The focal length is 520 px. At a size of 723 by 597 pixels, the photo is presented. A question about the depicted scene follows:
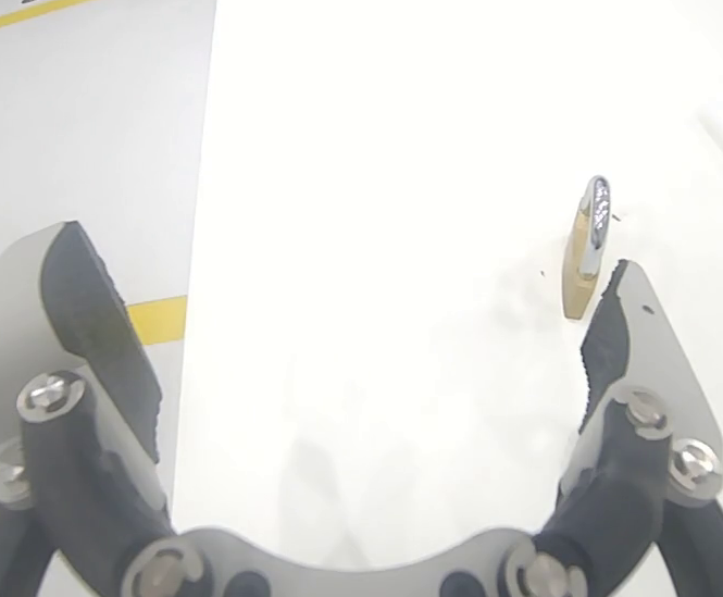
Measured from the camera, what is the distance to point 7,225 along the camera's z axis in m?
1.34

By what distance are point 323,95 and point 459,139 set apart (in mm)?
99

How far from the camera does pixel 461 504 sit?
21.1 centimetres

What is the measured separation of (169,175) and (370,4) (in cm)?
107.1

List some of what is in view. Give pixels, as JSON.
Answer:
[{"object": "lock", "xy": [587, 259]}]

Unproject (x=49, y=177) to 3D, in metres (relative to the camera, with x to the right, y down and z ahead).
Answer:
(-0.869, -0.332, 1.402)

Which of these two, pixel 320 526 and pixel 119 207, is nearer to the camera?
pixel 320 526

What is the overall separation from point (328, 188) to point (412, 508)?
0.557 ft

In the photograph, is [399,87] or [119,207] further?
[119,207]

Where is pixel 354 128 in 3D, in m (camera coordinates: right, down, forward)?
(-0.004, -0.104, 0.310)

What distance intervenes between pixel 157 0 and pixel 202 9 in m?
0.24

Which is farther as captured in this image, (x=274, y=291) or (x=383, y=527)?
(x=274, y=291)

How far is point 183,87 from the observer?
1479 millimetres

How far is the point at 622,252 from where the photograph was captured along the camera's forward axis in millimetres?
243

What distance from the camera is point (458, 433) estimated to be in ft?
0.73

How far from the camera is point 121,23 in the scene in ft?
5.71

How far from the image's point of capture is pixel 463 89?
0.31 meters

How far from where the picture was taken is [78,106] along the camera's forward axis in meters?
1.54
